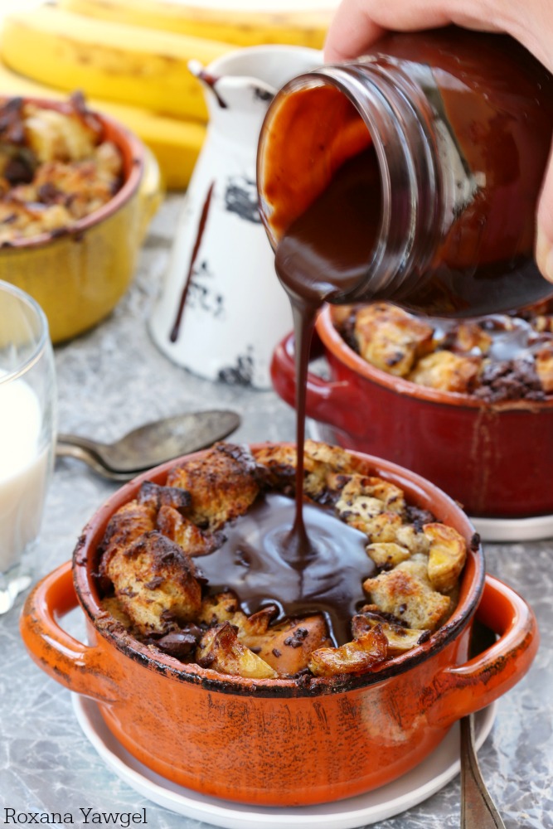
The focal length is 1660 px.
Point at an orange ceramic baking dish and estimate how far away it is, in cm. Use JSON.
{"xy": [282, 712], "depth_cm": 46.5}
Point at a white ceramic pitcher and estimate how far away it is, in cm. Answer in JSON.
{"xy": [229, 231], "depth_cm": 68.0}
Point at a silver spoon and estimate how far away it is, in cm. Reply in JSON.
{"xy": [150, 443], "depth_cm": 65.9}
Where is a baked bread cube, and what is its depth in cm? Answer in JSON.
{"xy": [154, 583], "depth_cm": 49.0}
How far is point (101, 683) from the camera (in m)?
0.493
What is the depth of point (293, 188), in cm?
52.1
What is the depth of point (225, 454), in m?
0.553
